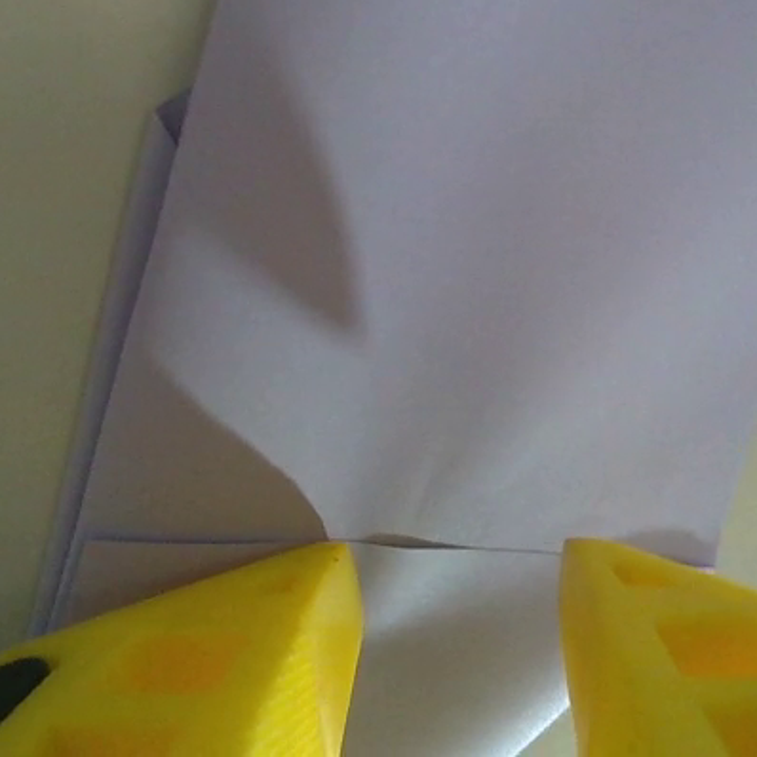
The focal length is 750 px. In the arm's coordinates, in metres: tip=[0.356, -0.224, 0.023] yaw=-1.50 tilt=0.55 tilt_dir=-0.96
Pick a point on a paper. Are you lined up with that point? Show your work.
Paper: at (535, 225)
Going straight down, the gripper lands at: (431, 558)
Error right in the picture ≈ 0.015 m
Error up in the picture ≈ 0.043 m
Picture right, in the arm's axes = (cos(yaw), sin(yaw)) = (cos(-1.50), sin(-1.50)) = (0.071, -0.997)
Picture up, in the arm's axes = (-sin(yaw), cos(yaw)) = (0.997, 0.071)
Move = error right × picture right + error up × picture up = 0.015 × (0.071, -0.997) + 0.043 × (0.997, 0.071) = (0.044, -0.012) m
New position = tip + move = (0.356, -0.224) + (0.044, -0.012) = (0.400, -0.236) m
Length of the move = √(0.044² + (-0.012)²) = 0.046 m
Lined up (within 0.02 m)? 0.046 ≥ 0.02, so no
